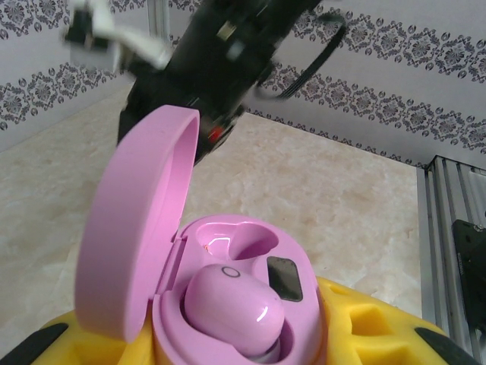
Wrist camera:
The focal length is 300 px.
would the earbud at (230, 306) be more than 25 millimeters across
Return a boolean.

False

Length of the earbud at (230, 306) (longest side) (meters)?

0.021 meters or so.

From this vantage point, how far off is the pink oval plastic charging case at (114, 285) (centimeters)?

The camera is 5.0 centimeters from the pink oval plastic charging case at (114, 285).

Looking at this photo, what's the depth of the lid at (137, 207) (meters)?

I'd estimate 0.050 meters.

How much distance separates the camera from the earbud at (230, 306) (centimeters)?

About 5.8 centimeters from the camera.

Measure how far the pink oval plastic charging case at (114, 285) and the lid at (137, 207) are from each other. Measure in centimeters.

~1.4 centimeters

